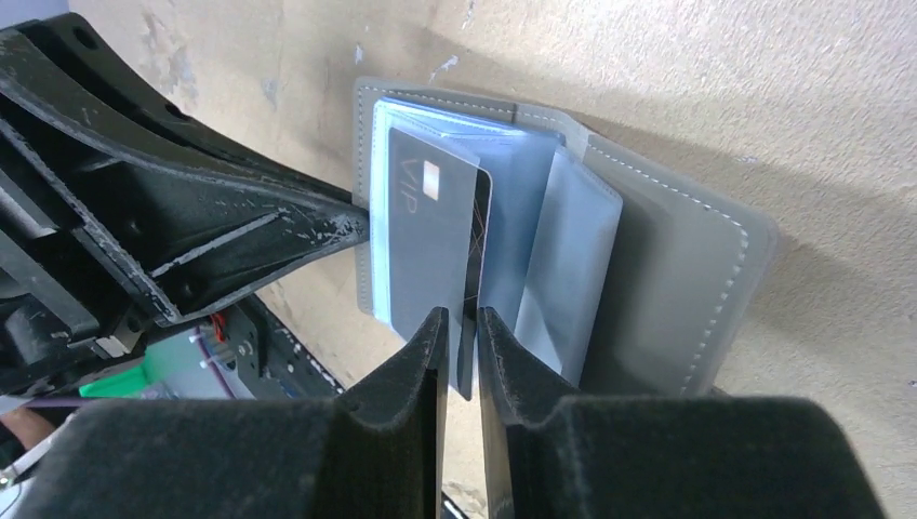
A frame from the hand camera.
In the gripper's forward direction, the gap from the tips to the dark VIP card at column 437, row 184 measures 1.1 inches.
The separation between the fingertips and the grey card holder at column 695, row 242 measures 2.8 inches.
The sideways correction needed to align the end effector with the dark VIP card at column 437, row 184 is 0.3 inches to the left.
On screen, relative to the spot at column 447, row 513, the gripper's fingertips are higher.
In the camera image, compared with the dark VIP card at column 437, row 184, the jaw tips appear lower.
